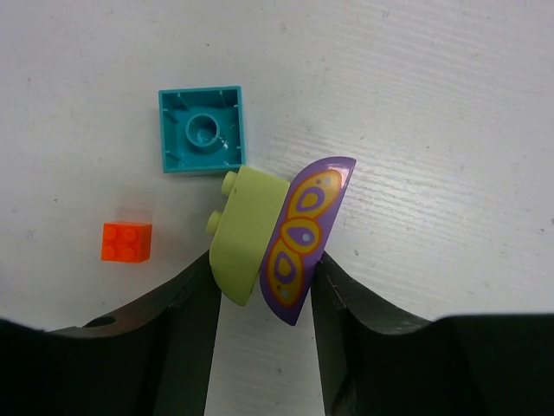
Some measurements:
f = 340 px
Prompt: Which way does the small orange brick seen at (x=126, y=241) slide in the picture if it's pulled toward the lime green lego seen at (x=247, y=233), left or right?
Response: right

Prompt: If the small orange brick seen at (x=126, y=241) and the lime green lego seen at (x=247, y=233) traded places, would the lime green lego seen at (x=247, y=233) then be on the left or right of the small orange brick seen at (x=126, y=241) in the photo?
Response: left

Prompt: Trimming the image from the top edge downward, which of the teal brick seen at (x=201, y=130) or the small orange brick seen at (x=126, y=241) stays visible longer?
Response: the small orange brick

